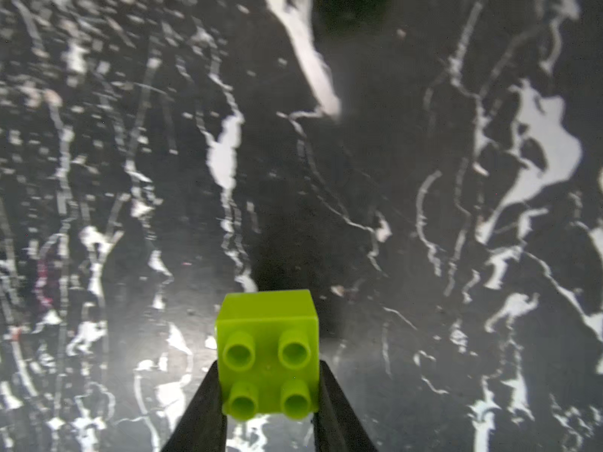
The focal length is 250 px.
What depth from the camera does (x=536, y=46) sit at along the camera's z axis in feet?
0.35

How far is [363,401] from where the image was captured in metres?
0.12

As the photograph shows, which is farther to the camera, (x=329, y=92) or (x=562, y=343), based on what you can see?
(x=562, y=343)

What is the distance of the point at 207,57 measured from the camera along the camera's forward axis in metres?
0.10

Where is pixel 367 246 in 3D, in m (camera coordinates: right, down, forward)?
(0.027, 0.008, 0.112)

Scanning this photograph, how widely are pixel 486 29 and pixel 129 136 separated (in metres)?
0.14

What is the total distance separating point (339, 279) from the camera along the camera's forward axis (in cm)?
11.3

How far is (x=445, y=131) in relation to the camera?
109 mm

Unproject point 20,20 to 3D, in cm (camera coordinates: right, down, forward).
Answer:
(-11.2, -7.7, 8.9)

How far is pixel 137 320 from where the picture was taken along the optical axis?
108 mm

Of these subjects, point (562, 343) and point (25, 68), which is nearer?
point (25, 68)

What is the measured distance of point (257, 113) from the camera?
10.1 cm

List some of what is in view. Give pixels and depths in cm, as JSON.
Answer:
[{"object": "lime-green brick", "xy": [268, 354], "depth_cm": 7.6}]

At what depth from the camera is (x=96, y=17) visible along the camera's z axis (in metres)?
0.09

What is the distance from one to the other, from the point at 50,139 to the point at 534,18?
19.6cm

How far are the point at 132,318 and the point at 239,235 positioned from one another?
62mm

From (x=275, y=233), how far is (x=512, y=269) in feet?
0.33
